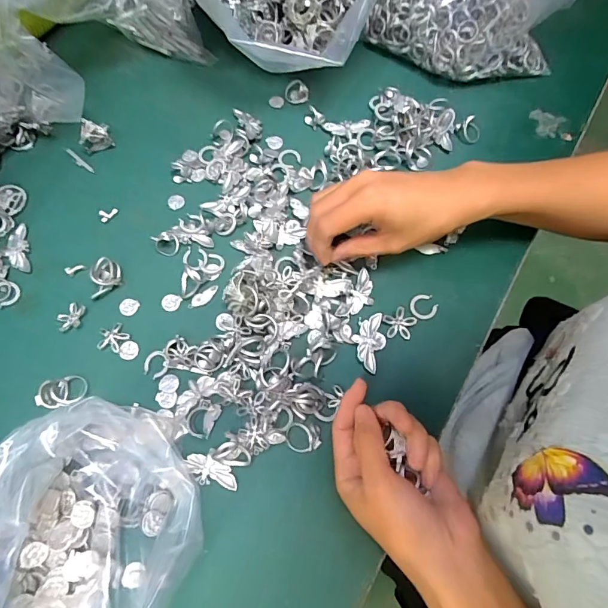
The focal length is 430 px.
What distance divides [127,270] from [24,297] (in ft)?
0.289

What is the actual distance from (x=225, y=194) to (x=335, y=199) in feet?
0.423

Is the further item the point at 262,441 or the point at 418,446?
the point at 262,441

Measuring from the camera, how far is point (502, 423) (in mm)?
335

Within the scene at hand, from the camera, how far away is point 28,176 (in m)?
0.403

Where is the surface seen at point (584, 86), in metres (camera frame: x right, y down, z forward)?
(0.343, -0.266, 0.520)

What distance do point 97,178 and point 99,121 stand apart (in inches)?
2.67

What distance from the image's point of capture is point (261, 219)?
377 mm

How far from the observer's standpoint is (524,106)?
1.474ft

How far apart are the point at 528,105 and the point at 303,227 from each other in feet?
0.938

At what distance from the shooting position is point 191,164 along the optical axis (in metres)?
0.410

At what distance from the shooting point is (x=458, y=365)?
1.132 ft

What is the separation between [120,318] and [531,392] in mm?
325

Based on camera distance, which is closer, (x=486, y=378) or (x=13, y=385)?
(x=13, y=385)

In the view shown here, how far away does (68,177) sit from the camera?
1.322 feet

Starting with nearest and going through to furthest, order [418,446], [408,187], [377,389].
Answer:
1. [418,446]
2. [408,187]
3. [377,389]

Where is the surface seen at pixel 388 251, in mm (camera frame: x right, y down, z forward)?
(64, -40, 324)

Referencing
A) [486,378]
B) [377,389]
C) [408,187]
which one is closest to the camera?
[408,187]

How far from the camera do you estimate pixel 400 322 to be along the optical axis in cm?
35.1

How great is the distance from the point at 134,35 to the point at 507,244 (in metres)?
0.442

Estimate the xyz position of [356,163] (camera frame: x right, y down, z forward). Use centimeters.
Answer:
(4.8, -12.8, 38.8)

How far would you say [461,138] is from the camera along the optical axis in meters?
0.422

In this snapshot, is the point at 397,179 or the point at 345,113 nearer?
the point at 397,179
